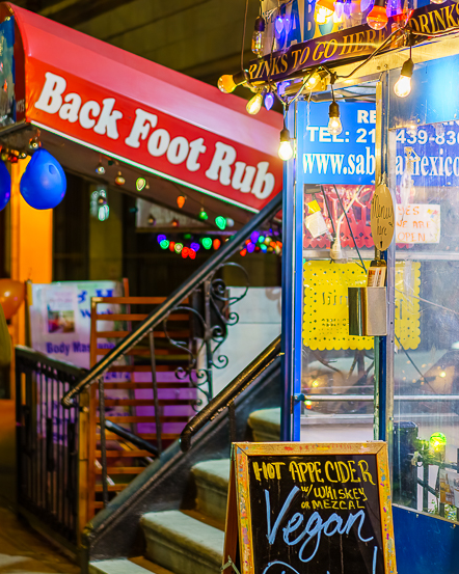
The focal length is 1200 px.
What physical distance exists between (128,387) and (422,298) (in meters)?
4.34

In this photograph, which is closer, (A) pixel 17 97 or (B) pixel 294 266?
(B) pixel 294 266

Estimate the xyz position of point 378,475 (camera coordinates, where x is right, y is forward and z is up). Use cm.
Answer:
(57, 458, -72)

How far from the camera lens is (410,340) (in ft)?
17.1

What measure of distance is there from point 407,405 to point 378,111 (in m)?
1.30

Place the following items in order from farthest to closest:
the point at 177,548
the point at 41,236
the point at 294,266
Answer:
the point at 41,236, the point at 177,548, the point at 294,266

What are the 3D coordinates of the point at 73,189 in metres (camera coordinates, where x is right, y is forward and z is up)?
(-2.31, 17.87, 1.44)

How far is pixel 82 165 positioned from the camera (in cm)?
903

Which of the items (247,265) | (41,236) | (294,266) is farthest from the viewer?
(41,236)

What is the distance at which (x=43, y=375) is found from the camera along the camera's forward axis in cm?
894

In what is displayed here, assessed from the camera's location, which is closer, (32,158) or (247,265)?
(32,158)

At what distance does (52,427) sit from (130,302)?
1216 millimetres

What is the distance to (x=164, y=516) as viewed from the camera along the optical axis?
24.8 feet

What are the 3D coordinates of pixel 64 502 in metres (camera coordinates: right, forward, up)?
(-1.16, 8.45, -1.52)

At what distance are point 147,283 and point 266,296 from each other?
19.1 ft

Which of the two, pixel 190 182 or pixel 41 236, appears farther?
pixel 41 236

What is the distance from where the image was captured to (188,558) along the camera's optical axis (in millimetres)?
6895

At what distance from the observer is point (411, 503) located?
4.99 meters

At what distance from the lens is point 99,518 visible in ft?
24.6

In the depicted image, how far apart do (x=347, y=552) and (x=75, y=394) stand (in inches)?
140

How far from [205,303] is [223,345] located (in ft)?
1.57

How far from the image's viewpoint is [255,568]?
4.42 metres

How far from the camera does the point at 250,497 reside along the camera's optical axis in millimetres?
4476
